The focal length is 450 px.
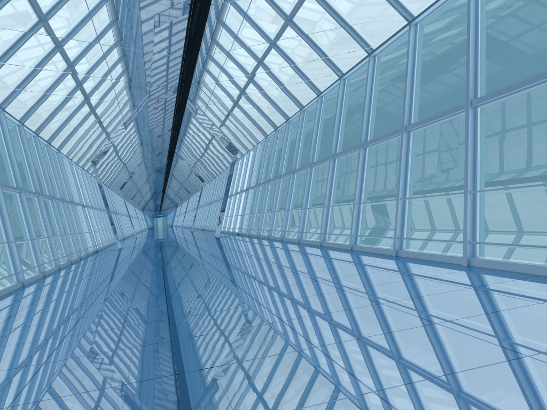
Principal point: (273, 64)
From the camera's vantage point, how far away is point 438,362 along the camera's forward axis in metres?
2.74

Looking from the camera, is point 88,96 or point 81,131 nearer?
point 88,96

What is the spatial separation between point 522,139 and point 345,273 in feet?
148

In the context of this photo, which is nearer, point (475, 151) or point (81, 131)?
point (475, 151)

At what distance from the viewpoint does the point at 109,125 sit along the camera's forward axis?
534 inches

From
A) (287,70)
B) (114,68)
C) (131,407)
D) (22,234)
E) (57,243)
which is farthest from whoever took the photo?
(57,243)

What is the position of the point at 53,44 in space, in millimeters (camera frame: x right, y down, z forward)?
(-3635, -332, 7460)

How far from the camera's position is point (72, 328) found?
489 centimetres

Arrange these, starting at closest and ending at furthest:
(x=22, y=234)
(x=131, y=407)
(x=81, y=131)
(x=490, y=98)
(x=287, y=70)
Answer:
1. (x=131, y=407)
2. (x=490, y=98)
3. (x=287, y=70)
4. (x=81, y=131)
5. (x=22, y=234)

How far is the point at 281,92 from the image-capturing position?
12.7 meters

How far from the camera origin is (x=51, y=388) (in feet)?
10.0

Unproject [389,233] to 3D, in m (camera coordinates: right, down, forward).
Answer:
(8.27, 12.08, 32.34)

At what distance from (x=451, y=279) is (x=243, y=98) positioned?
24.4ft

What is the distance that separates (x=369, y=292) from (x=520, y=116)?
47335 millimetres

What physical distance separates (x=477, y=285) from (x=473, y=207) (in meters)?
1.76

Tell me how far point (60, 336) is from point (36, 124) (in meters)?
11.1

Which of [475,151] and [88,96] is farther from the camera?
[88,96]

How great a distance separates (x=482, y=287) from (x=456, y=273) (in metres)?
0.99

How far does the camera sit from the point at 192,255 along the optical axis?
12955 mm

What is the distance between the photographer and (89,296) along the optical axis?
23.5 ft

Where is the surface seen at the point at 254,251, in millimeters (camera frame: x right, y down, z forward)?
(-528, 5068, 12248)

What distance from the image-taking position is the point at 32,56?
322 inches

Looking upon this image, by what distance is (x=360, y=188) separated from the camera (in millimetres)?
10265
